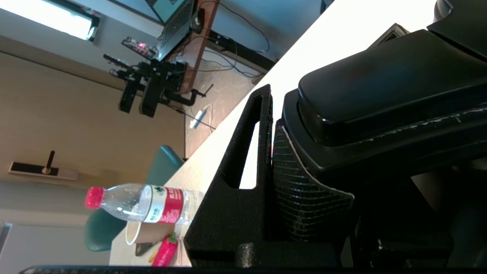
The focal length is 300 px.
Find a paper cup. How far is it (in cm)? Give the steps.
Location: (142, 233)
Endpoints: (125, 233), (171, 233)
Apparent span = 171 - 125 = 46 px
True span ~ 10.0 cm
Depth = focal length * true span / apparent span = 300 * 10.0 / 46 = 65.2 cm
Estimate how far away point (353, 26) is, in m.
0.424
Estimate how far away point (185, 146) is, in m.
3.001
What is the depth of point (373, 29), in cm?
39.6
